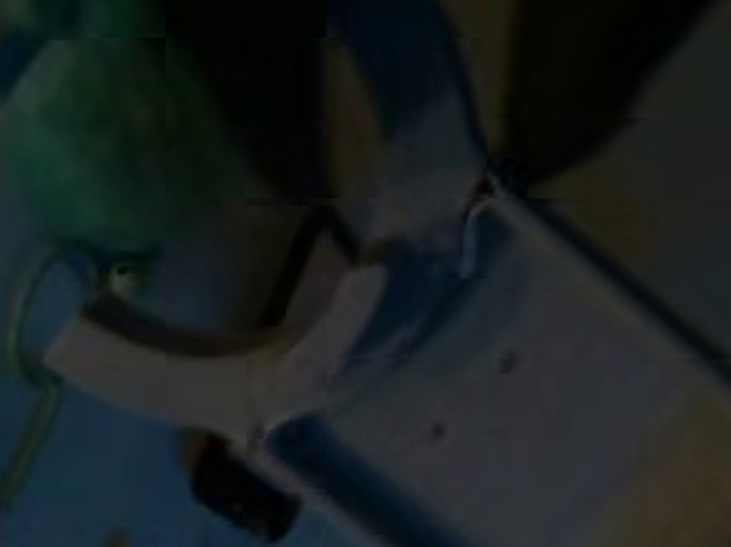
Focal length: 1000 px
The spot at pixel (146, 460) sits 29 cm from the camera.
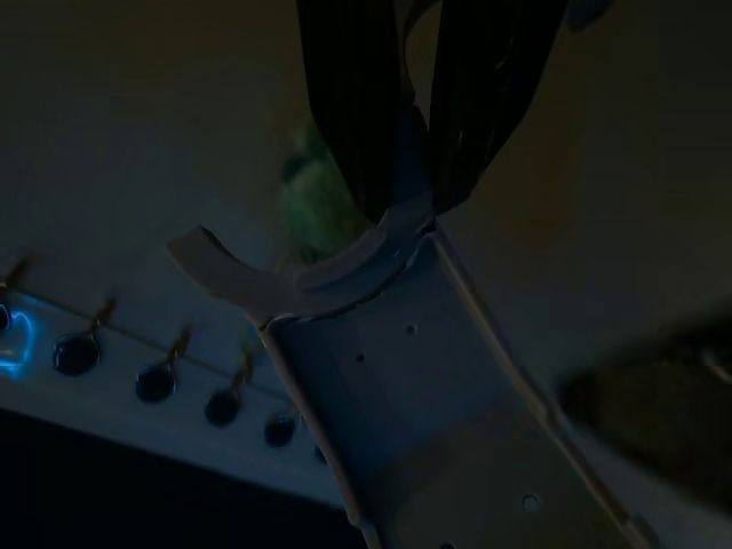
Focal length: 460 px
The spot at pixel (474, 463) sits 11 cm from the camera.
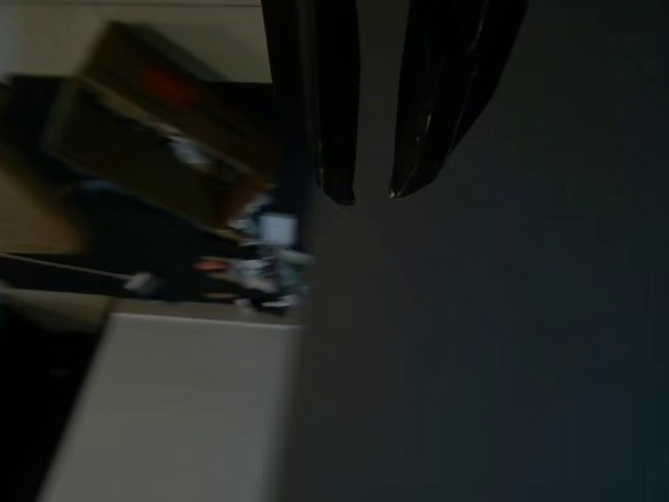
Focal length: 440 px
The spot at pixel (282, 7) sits 6 cm from the camera.
